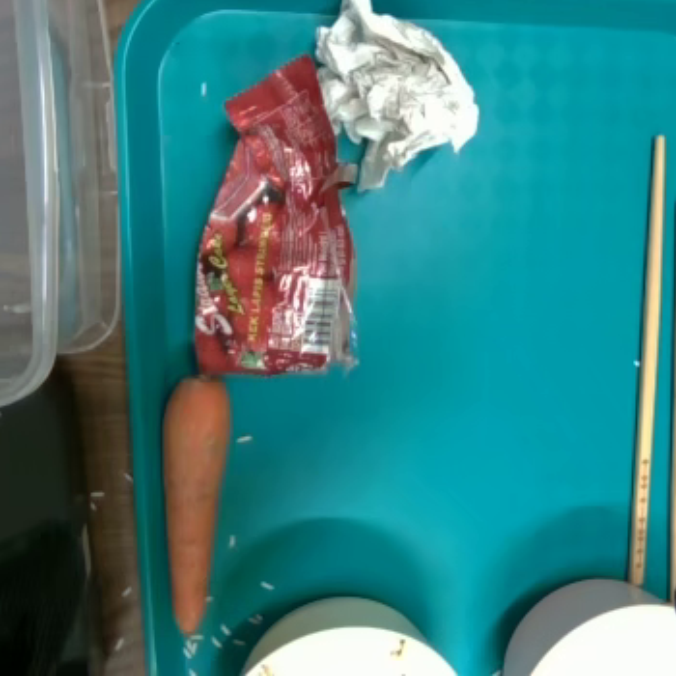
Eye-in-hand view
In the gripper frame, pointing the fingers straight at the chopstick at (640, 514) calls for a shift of 5.6in right and 6.7in down.
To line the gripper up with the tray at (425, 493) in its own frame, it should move 0.9in right and 5.8in down.
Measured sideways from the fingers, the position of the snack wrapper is 1.9in left.
